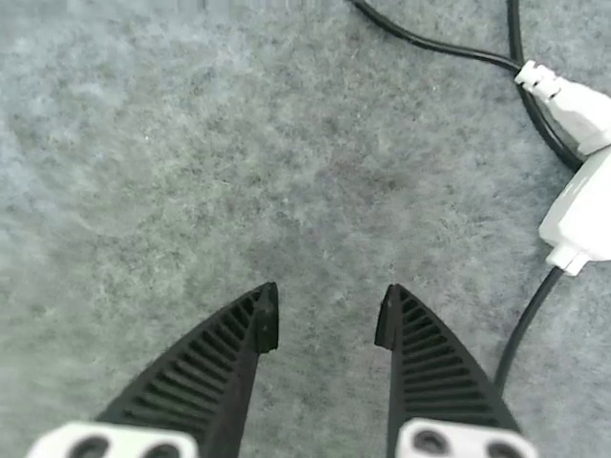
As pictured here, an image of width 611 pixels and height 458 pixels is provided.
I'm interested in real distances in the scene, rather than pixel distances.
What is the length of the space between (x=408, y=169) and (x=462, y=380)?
0.079 meters

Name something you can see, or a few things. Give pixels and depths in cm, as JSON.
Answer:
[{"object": "white socket", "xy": [582, 211], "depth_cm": 13.4}, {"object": "white plug", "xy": [568, 100], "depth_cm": 14.0}]

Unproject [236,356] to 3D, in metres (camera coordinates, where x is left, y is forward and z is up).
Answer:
(0.015, 0.098, -0.030)

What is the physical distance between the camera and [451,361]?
9.6 cm

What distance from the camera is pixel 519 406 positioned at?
0.146 m

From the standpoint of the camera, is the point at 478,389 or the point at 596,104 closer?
the point at 478,389

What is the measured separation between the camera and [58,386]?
0.129 m

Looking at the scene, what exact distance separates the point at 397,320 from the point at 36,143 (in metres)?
0.121

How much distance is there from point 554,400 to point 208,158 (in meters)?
0.142

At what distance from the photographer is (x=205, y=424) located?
0.263ft

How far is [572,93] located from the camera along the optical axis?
0.139 meters

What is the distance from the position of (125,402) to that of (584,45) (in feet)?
0.635

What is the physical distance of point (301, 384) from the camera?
138 millimetres

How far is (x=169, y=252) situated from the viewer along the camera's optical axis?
0.450 feet

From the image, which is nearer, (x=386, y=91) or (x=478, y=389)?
(x=478, y=389)

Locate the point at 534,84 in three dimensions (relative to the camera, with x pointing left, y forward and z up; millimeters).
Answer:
(-78, 145, 47)

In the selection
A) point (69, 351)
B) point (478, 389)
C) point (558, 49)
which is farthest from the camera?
point (558, 49)

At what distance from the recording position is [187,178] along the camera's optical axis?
141 millimetres
